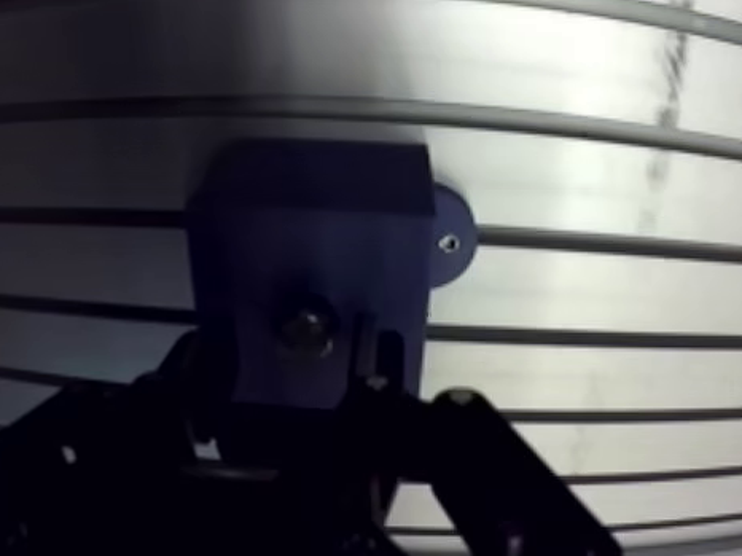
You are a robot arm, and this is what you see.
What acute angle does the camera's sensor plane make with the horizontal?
30 degrees
